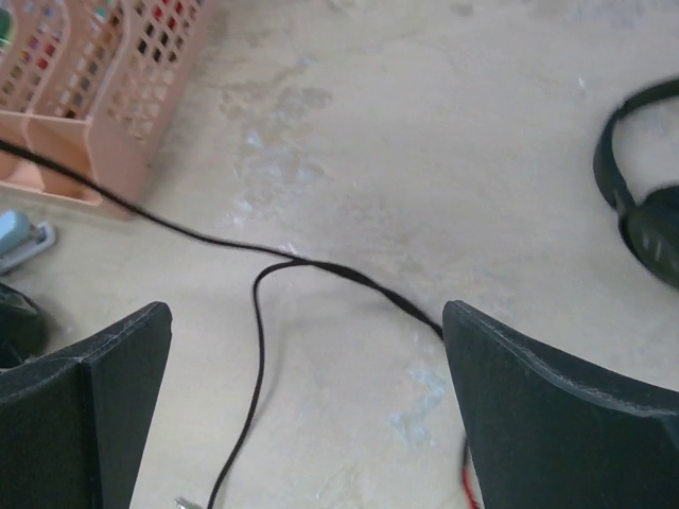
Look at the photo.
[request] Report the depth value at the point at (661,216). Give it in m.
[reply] 0.299 metres.
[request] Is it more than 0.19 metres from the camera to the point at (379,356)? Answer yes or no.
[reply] Yes.
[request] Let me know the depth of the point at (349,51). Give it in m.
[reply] 0.472 metres.
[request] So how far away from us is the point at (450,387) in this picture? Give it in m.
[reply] 0.347 metres.
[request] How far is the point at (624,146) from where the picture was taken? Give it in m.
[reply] 0.375 metres.
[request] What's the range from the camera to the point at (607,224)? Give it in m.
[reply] 0.359 metres.
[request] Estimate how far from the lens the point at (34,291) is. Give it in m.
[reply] 0.471 metres.
